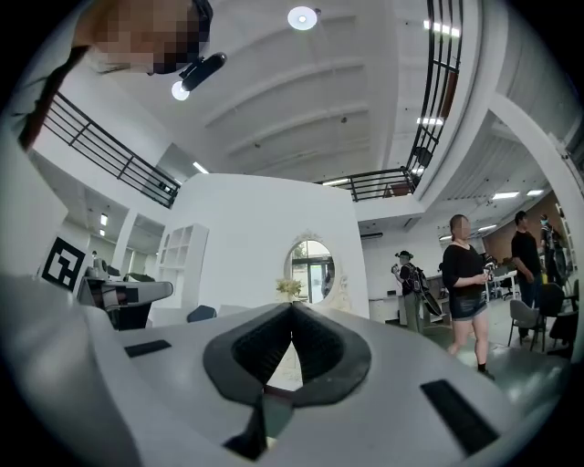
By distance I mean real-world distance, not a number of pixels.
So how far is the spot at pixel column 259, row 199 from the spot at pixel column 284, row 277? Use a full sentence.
The distance from the spot at pixel column 259, row 199 to the spot at pixel column 284, row 277 is 1.01 metres.

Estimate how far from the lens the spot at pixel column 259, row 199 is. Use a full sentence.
The spot at pixel column 259, row 199 has a depth from the camera of 1.67 metres.

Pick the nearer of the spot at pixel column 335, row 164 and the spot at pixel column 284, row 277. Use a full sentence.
Measured from the camera, the closer of the spot at pixel column 335, row 164 and the spot at pixel column 284, row 277 is the spot at pixel column 284, row 277.

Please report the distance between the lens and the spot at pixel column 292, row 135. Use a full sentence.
Along the camera's viewing axis, the spot at pixel column 292, row 135 is 4.31 metres out.

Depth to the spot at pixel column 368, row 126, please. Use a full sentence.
The range from the camera to the spot at pixel column 368, row 126 is 3.72 metres.

